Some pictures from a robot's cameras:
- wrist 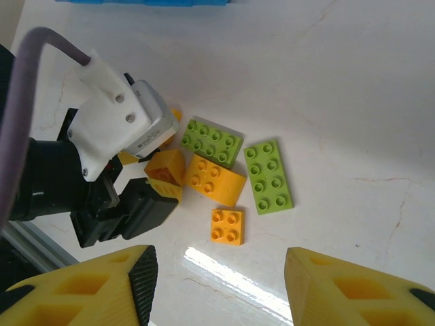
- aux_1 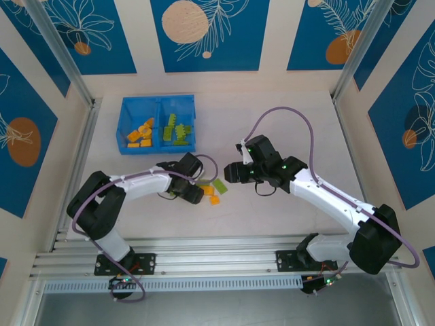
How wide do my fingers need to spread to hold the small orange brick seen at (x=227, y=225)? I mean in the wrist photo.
Around 3.3 cm
